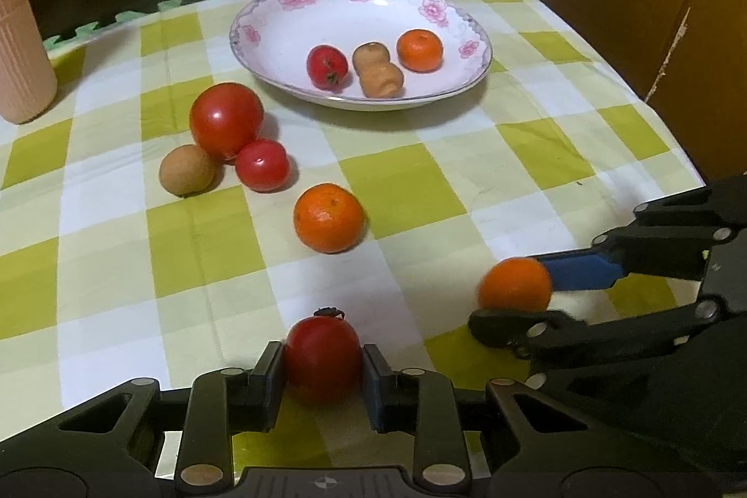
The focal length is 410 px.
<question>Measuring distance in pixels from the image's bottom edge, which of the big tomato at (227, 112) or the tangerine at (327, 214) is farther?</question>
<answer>the big tomato</answer>
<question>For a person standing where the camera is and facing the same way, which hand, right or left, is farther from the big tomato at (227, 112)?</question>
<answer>right</answer>
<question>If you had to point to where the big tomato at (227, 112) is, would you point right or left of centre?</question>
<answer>left</answer>
